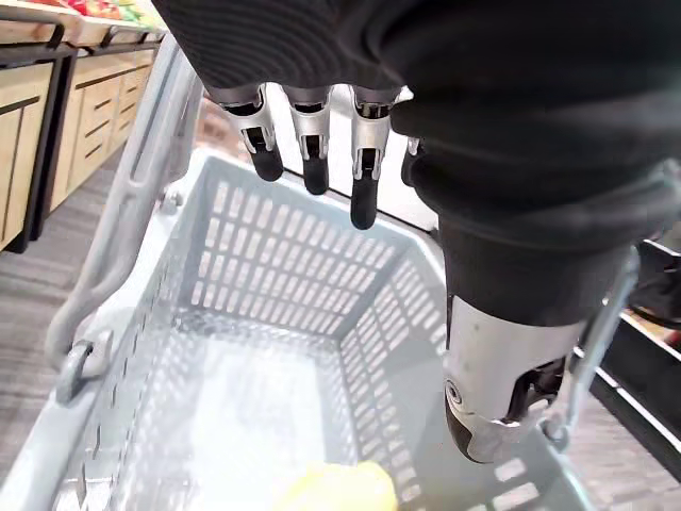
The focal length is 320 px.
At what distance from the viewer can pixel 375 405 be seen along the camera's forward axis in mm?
362

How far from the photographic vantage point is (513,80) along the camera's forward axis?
73mm

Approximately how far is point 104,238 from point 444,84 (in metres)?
0.147

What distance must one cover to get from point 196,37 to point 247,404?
34.2 cm

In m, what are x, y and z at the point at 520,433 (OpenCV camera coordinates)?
(0.086, 0.084, 0.162)

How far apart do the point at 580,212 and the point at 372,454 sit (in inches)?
12.96

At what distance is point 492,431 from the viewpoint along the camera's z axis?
0.163 metres

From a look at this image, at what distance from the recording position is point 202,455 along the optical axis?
11.85 inches

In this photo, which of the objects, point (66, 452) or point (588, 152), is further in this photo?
point (66, 452)

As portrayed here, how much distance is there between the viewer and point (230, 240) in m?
0.357

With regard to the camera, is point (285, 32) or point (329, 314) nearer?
point (285, 32)

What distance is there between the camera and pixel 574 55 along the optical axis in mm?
66

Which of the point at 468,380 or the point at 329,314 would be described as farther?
the point at 329,314

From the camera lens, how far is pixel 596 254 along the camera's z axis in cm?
9.9

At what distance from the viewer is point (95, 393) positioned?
0.463ft

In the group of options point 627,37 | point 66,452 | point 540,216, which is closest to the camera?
point 627,37

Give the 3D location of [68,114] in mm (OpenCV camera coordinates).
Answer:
(-769, -414, 870)

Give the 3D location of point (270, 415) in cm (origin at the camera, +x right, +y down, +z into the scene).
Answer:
(-8.8, 16.5, 35.5)

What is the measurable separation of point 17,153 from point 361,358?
3.285 feet

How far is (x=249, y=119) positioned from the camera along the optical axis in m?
0.159

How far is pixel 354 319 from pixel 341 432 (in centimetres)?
14.0

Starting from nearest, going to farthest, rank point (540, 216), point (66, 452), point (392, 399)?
point (540, 216)
point (66, 452)
point (392, 399)

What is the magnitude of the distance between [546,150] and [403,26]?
0.045m
